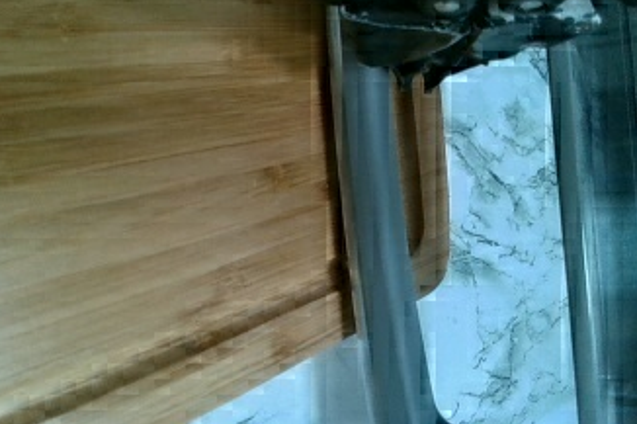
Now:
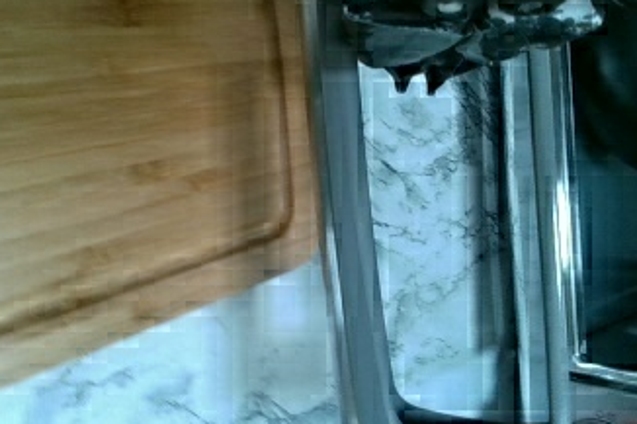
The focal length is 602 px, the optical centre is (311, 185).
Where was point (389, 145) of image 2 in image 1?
[495, 153]
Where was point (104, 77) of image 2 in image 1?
[235, 60]
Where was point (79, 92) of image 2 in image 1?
[209, 78]
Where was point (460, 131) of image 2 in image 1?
[555, 140]
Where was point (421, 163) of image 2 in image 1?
[525, 174]
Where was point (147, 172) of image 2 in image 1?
[281, 177]
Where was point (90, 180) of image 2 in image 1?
[224, 185]
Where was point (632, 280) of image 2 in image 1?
out of view
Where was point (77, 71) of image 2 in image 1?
[207, 52]
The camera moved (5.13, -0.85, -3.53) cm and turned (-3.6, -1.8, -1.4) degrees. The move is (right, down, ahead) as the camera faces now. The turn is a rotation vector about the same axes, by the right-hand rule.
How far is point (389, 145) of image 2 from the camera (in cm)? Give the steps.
In image 1: (495, 153)
Lens distortion: small
Corrected for the turn = (495, 153) rotated by (3.6, 1.8, 1.4) degrees = (518, 119)
Shift in x = 518 − 389 = 129 px
Pixels from centre = 518 − 311 = 207 px
Depth = (focal length × move right − pixels from centre × move ahead) ÷ shift = (602 × 5.13 − 207 × (-3.53)) ÷ 129 = (3088.26 − (-730.71)) ÷ 129 = 3818.97 ÷ 129 = 29.6 cm
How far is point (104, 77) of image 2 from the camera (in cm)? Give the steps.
In image 1: (235, 60)
Lens distortion: small
Corrected for the turn = (235, 60) rotated by (3.6, 1.8, 1.4) degrees = (257, 19)
Shift in x = 257 − 104 = 153 px
Pixels from centre = 257 − 311 = -54 px
Depth = (focal length × move right − pixels from centre × move ahead) ÷ shift = (602 × 5.13 − (-54) × (-3.53)) ÷ 153 = (3088.26 − 190.62) ÷ 153 = 2897.64 ÷ 153 = 18.9 cm
